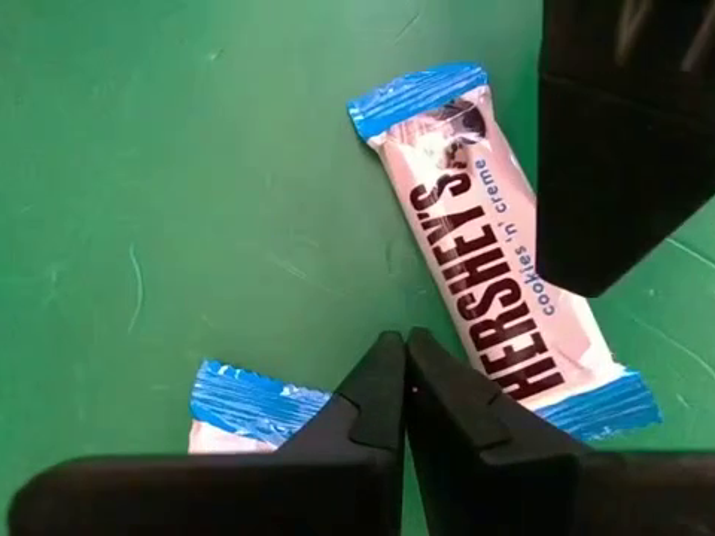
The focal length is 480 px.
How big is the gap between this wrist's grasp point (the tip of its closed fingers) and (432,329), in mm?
7

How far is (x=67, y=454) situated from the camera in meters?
0.110

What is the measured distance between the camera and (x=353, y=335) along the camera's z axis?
0.364 ft

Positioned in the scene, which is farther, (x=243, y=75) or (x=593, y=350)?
(x=243, y=75)

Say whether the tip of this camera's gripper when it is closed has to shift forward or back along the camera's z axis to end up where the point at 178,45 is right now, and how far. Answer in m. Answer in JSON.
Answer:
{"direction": "forward", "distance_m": 0.019}

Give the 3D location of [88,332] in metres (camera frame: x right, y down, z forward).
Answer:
(-0.064, 0.015, 0.115)

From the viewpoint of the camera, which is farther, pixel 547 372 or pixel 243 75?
pixel 243 75

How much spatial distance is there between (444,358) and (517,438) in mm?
29

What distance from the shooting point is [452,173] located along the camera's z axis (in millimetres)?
115

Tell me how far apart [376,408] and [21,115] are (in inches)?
4.86

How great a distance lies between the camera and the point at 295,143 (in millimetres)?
120

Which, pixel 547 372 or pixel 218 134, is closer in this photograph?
pixel 547 372

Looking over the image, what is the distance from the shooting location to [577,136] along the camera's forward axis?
2.79 inches

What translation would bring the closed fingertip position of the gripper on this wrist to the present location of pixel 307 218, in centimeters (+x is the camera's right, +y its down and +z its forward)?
(-2.4, -3.1, 0.8)

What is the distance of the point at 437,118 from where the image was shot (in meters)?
0.118

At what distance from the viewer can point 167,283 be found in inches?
4.57

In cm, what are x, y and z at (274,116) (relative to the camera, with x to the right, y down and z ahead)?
(-2.1, -3.8, 12.2)

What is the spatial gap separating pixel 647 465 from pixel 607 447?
0.250ft

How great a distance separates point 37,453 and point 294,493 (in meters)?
0.106

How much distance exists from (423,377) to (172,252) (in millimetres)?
70

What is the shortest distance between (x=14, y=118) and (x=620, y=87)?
0.141 meters

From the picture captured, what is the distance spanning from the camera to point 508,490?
0.049 metres

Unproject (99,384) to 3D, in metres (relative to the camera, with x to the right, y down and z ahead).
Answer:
(-0.060, 0.027, 0.113)

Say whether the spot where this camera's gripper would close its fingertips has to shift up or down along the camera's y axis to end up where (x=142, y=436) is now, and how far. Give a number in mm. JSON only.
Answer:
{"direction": "down", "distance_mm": 20}

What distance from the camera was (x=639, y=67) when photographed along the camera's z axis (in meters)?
0.060
